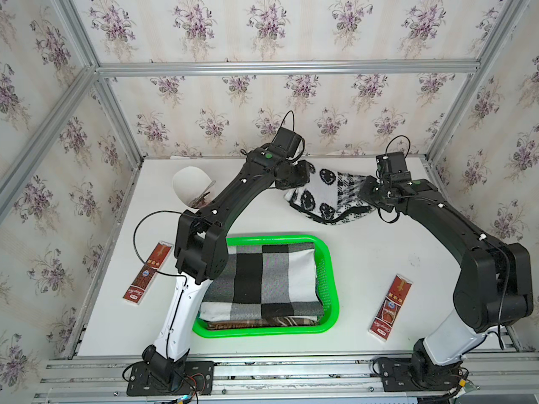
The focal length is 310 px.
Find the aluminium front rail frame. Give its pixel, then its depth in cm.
(505, 387), 74.3 cm
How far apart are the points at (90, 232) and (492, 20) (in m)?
1.36
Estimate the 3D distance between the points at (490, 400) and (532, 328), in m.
0.22
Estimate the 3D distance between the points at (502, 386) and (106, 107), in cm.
138.2
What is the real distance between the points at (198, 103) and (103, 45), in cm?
32.3
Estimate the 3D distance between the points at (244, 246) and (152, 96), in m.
0.60
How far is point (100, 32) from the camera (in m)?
0.89
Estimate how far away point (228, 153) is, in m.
1.25
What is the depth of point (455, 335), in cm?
56.1
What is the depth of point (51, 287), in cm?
79.6
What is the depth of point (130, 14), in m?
0.86
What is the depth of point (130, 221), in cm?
105.7
